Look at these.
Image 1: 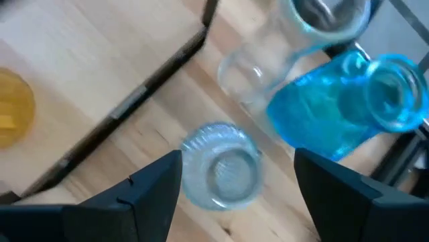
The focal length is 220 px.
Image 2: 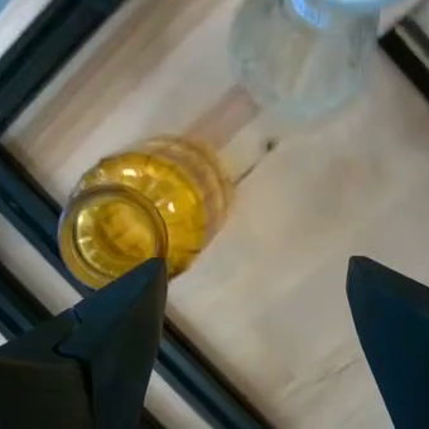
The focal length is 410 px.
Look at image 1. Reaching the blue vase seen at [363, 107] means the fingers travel 7 centimetres right, 2 centimetres up and 3 centimetres forward.
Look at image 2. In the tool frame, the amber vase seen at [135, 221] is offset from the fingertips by 4 centimetres left, 0 centimetres up and 3 centimetres forward.
